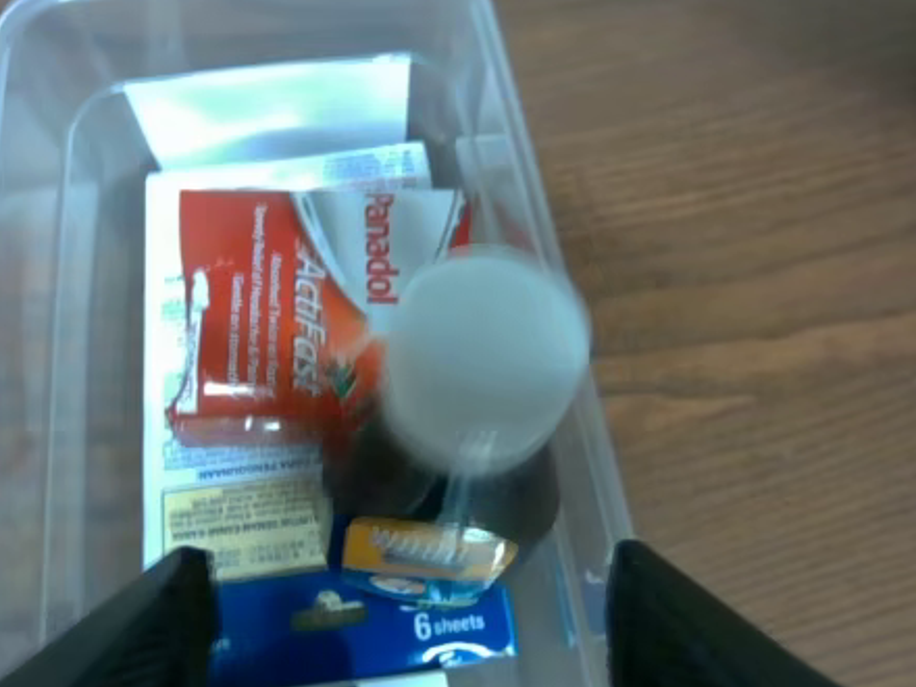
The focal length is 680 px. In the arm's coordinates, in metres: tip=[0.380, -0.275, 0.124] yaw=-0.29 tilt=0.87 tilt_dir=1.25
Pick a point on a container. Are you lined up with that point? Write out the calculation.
Container: at (36, 519)
Going straight down, the gripper lands at: (376, 607)
Error right in the image ≈ -0.079 m
Error up in the image ≈ 0.017 m
Image right, in the arm's axes = (cos(yaw), sin(yaw)) = (cos(-0.29), sin(-0.29)) = (0.958, -0.286)
Image up, in the arm's axes = (-sin(yaw), cos(yaw)) = (0.286, 0.958)
Move = error right * image right + error up * image up = -0.079 * (0.958, -0.286) + 0.017 * (0.286, 0.958) = (-0.071, 0.039) m
New position = tip + move = (0.380, -0.275) + (-0.071, 0.039) = (0.309, -0.236) m
Distance to move = sqrt((-0.071)^2 + 0.039^2) = 0.081 m
Lined up (within 0.02 m)? 0.081 >= 0.02, so no
